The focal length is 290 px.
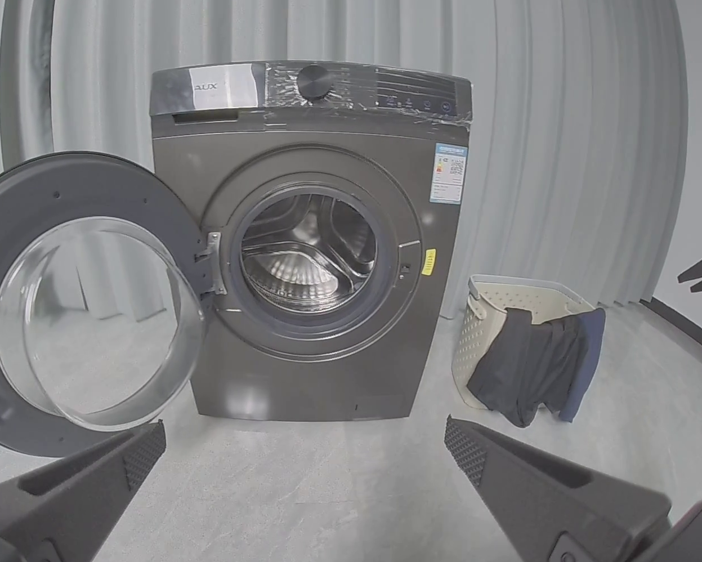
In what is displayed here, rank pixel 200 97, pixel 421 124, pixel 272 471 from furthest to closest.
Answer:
pixel 272 471 > pixel 421 124 > pixel 200 97

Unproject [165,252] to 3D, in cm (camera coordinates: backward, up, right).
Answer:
(-39.9, 4.5, -28.8)

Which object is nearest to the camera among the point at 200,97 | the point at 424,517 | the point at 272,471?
the point at 200,97

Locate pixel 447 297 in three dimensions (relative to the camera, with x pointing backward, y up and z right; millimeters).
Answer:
(-1318, -72, 439)

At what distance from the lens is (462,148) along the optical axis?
51.9 cm

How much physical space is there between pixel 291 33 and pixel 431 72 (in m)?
0.717

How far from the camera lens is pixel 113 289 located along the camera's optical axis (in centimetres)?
103.2

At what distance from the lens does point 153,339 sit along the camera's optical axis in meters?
0.985

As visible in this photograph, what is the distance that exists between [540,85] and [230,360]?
1.579 metres

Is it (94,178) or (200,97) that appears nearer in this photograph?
(94,178)

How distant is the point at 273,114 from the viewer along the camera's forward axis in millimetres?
438

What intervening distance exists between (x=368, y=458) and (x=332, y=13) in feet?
4.472

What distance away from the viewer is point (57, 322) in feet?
3.118

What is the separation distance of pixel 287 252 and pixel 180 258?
441 millimetres

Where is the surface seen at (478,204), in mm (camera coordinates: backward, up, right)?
(-1136, 301, 520)

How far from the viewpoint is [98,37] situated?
592 mm

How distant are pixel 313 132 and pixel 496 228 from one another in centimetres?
103.9

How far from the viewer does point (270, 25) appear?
75.6cm

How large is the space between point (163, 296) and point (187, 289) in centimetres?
92.9

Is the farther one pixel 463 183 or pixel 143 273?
pixel 143 273

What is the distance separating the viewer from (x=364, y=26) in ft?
2.729

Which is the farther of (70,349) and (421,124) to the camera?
(70,349)

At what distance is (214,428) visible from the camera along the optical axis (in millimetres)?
685
